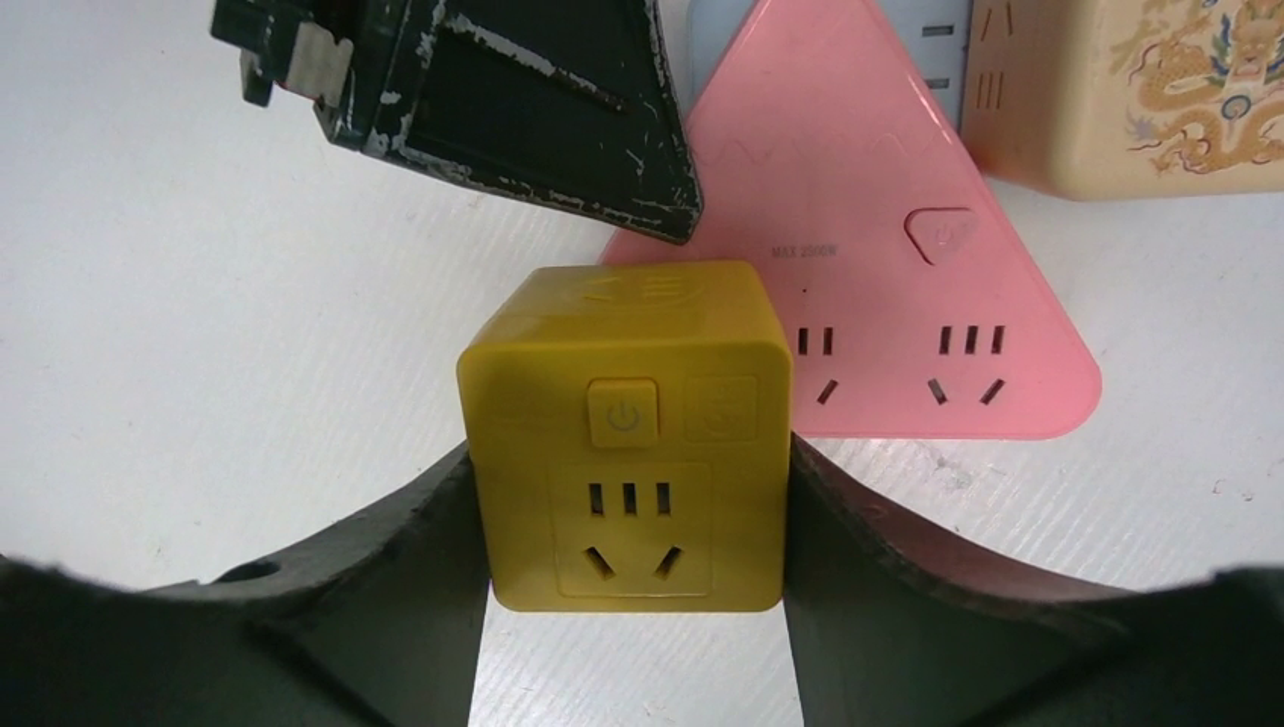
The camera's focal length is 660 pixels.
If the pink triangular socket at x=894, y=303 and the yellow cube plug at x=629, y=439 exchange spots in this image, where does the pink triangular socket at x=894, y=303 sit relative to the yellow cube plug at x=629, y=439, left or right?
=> left
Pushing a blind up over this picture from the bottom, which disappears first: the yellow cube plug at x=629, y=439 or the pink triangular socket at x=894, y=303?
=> the yellow cube plug
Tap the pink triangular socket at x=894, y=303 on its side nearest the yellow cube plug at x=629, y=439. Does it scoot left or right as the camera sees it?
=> right
